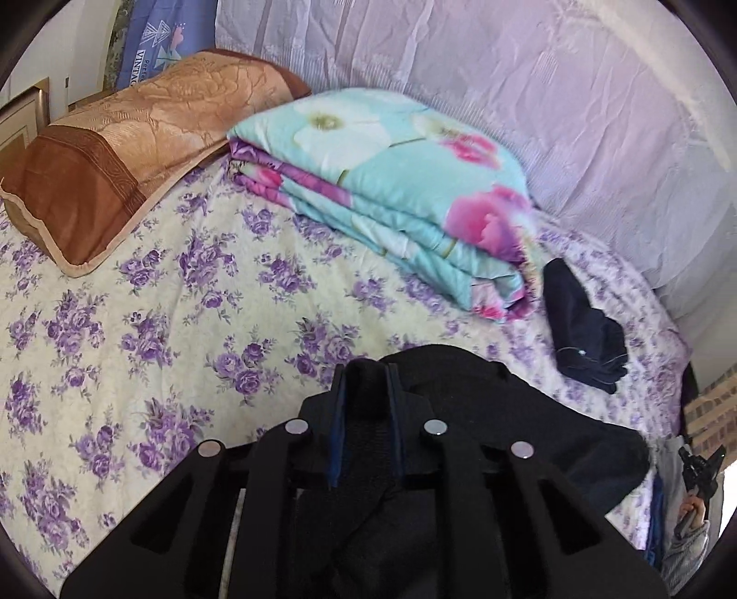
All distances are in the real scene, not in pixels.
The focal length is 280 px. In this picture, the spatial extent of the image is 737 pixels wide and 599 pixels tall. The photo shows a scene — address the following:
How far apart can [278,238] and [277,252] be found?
21 millimetres

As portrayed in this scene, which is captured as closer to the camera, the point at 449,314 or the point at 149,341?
the point at 149,341

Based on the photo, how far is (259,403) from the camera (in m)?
0.196

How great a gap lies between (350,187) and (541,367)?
1.192ft

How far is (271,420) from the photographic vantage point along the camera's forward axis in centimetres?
19.2

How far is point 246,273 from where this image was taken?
0.257 metres

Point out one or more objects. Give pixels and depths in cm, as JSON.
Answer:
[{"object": "bed", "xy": [184, 323], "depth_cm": 20.2}]

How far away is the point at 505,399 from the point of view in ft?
0.562

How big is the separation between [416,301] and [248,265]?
0.184 m

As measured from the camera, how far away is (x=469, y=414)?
0.159 metres

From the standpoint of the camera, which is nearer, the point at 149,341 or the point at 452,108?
the point at 149,341

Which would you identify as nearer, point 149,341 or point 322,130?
point 149,341

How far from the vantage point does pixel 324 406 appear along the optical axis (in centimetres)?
8.5

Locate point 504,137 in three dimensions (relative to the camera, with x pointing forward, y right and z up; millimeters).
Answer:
(503, 316, 374)

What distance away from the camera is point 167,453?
0.143 metres

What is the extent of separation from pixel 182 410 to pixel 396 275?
26.0 cm

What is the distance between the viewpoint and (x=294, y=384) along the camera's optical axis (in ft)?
0.712

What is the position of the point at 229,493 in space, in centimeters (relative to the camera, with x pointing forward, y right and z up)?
(5.5, -3.5, -4.9)
